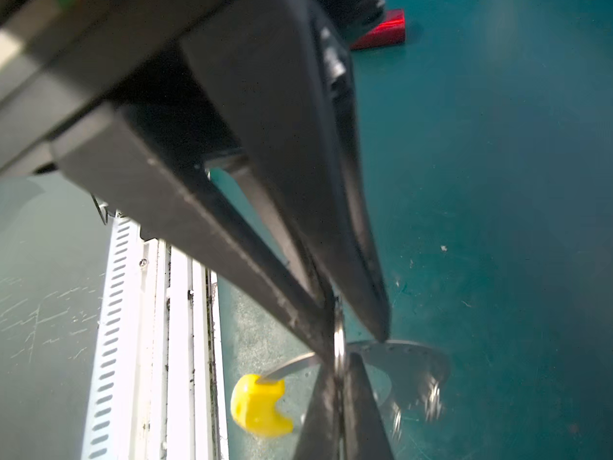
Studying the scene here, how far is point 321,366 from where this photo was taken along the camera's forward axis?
0.10m

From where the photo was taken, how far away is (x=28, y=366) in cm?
42.3

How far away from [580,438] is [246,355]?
0.29m

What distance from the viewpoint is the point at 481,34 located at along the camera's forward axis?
18.08 inches

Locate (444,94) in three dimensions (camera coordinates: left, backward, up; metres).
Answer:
(-0.197, -0.430, 0.181)

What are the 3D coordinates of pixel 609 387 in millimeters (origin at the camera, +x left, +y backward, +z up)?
(-247, -263, -119)

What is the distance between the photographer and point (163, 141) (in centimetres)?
6.8

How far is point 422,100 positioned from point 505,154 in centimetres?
13.3

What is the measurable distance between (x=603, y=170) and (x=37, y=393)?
660 millimetres

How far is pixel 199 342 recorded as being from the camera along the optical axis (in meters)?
0.38

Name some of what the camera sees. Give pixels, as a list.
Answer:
- keyring (412, 354)

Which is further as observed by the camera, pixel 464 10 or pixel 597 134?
pixel 464 10

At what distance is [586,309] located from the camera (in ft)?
0.94

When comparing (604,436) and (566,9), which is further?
(566,9)

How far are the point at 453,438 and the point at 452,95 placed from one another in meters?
0.38

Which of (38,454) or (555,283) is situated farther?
(38,454)

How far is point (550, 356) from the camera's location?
28.3cm

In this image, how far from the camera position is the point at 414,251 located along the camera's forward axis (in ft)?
1.16
